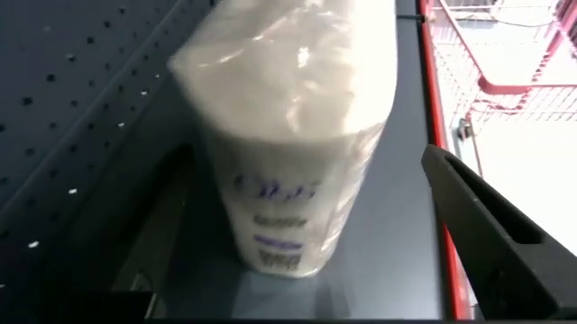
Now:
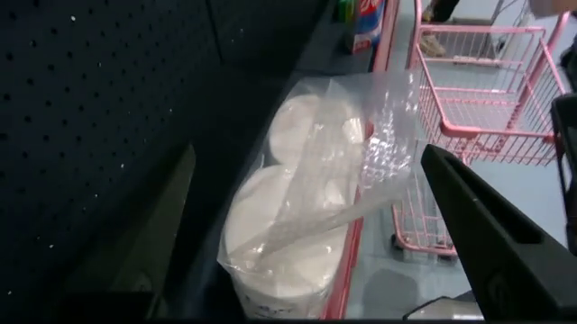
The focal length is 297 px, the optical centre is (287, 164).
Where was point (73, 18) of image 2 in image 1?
out of view
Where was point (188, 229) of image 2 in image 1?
[211, 259]
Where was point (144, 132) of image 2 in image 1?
[120, 112]
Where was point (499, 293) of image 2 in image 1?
on the gripper
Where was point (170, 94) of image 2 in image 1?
[152, 53]
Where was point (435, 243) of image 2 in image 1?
hidden
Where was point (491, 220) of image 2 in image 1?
on the gripper
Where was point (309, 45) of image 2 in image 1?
out of view
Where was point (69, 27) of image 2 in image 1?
out of view
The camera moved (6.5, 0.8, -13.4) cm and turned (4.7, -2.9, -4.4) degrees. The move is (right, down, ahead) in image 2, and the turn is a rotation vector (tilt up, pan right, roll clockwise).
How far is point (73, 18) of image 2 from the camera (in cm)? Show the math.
In image 1: out of view, so can't triangulate
Estimated depth ~ 31.9 cm
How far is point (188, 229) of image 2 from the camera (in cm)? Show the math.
In image 1: (211, 259)
Lens distortion: small
Without the rotation = (211, 259) rotated by (-4.7, 2.9, 4.4) degrees = (217, 280)
Shift in y = 280 - 229 = 51 px
Pixels from centre = 280 - 164 = 116 px
Depth = (focal length * move down - pixels from centre * move ahead) / shift = (297 * 0.8 - 116 * (-13.4)) / 51 = (237.6 - (-1554.4)) / 51 = 1792 / 51 = 35.1 cm
